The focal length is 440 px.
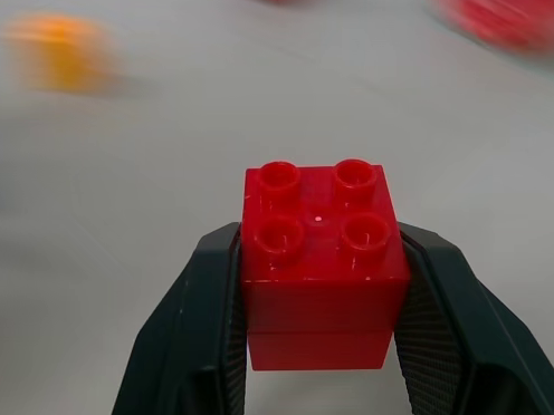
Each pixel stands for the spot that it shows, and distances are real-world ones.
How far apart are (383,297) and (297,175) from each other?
0.090 feet

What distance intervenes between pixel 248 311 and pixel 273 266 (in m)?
0.01

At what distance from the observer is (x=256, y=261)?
0.08m

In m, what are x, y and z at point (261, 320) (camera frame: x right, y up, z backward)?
(-0.003, -0.021, -0.083)

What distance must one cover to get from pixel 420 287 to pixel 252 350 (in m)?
0.04

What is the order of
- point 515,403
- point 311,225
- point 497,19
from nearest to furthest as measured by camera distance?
point 515,403
point 311,225
point 497,19

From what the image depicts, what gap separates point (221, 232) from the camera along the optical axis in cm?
8.4

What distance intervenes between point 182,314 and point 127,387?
0.039 ft

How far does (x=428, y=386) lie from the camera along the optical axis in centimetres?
7.0

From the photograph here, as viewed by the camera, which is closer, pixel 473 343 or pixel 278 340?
pixel 473 343

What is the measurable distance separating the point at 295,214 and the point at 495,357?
4.1 centimetres

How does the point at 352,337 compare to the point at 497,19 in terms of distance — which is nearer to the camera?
the point at 352,337

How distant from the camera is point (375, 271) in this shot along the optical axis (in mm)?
76

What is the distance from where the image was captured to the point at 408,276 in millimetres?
76

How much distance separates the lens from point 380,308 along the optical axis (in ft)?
0.26

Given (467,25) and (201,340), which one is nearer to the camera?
(201,340)

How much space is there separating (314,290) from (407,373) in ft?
0.08

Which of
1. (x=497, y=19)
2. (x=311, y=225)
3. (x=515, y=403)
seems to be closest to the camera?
(x=515, y=403)

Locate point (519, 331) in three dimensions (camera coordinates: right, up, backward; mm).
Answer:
(35, -18, -64)

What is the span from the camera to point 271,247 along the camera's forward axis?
78 mm

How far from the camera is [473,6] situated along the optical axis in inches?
12.79

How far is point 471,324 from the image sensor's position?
0.06m

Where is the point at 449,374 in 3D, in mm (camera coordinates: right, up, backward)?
(25, -24, -64)
